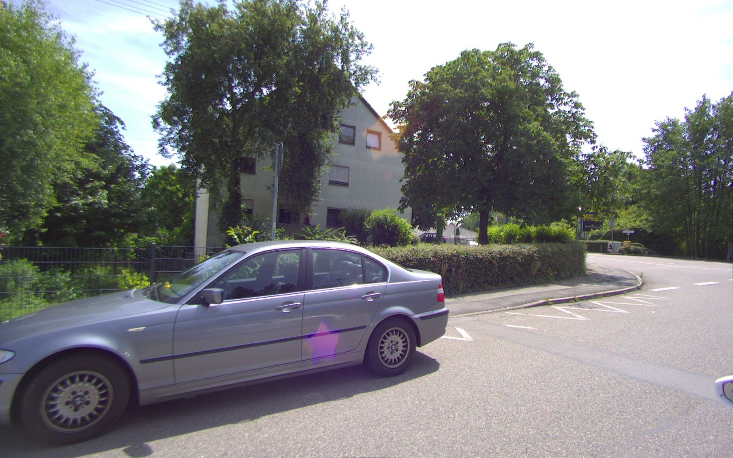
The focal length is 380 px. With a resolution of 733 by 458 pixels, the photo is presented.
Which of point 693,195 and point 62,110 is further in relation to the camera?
point 693,195

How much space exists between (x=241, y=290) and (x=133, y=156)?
369 inches

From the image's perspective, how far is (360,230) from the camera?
23.6 meters

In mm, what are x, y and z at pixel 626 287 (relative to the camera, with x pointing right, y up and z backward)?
(7436, -1557, -10884)

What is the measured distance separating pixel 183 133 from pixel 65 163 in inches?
205

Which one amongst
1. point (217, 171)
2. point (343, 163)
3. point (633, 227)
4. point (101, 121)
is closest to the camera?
point (101, 121)

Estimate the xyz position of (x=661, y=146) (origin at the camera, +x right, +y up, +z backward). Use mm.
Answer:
(30458, 8528, -39135)

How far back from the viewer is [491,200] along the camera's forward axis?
15.6 meters

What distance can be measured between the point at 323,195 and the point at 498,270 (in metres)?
16.0

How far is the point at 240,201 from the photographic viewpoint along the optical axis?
2200 centimetres

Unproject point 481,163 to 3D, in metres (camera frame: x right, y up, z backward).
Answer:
(4.55, 2.64, -15.18)

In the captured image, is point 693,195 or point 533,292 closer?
point 533,292

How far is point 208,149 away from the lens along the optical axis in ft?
48.5

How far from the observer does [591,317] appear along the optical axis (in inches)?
272

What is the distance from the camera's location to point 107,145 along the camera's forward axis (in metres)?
12.4

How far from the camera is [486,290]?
954 centimetres

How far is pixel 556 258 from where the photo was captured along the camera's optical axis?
1230 centimetres

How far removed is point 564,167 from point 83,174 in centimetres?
1715

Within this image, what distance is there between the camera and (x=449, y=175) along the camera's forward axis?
54.6 ft

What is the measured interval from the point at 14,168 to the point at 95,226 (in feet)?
8.39

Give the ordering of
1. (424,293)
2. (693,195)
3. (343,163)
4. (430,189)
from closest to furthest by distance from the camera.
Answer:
1. (424,293)
2. (430,189)
3. (343,163)
4. (693,195)

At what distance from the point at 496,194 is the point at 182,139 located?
12506 mm

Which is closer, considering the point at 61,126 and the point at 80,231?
the point at 61,126
